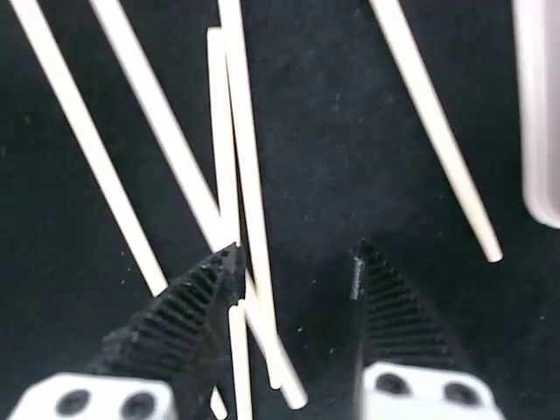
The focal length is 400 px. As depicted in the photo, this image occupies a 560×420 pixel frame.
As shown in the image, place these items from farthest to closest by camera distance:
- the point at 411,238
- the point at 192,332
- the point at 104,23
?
the point at 411,238 > the point at 104,23 > the point at 192,332

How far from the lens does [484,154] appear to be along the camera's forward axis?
12.9 cm

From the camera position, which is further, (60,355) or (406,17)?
(60,355)

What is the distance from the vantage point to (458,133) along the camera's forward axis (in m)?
0.127

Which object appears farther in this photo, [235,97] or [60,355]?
[60,355]

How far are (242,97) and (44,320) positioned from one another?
11.1 cm

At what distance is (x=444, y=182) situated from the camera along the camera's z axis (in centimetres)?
13.3

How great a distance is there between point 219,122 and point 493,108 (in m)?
0.086

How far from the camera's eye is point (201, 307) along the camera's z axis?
0.330 feet

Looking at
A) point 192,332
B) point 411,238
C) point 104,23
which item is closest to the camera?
point 192,332

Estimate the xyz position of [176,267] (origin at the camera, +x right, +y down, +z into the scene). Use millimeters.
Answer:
(-35, 23, 141)

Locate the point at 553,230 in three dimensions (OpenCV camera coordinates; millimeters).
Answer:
(97, 10, 140)

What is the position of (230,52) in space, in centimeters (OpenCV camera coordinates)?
(-1.3, -4.4, 11.7)

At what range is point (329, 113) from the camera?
12.3 centimetres

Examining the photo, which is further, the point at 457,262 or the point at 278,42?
the point at 457,262

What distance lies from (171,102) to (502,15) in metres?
0.100

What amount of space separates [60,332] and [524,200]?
17.3 centimetres

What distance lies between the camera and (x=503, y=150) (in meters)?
0.129

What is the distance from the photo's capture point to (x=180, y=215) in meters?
0.135

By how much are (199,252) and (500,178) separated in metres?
0.104

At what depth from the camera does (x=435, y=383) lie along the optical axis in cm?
7.5

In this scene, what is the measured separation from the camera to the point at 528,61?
0.388ft

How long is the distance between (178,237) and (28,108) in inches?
2.39
